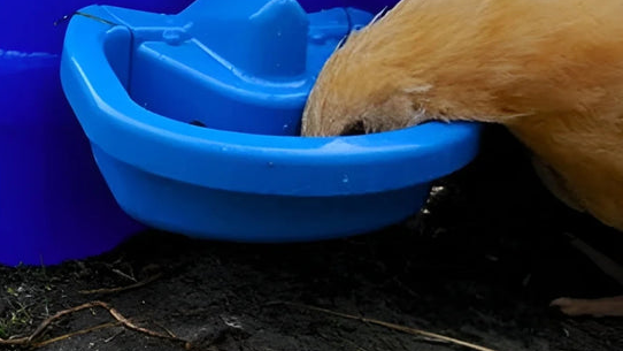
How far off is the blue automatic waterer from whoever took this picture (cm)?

~76.6 cm

